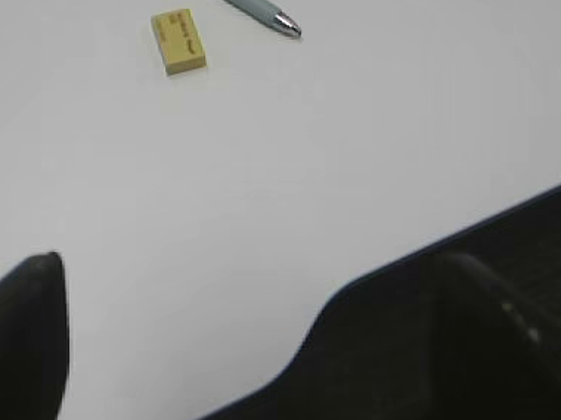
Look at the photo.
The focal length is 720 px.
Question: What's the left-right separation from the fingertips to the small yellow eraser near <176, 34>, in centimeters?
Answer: That's 3.3 centimeters to the left.

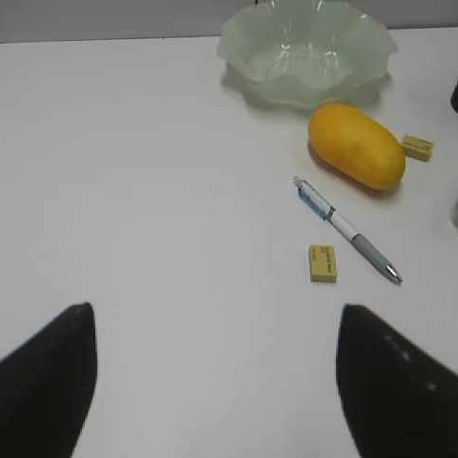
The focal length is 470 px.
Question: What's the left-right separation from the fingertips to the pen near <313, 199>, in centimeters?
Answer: That's 10.4 centimeters to the right.

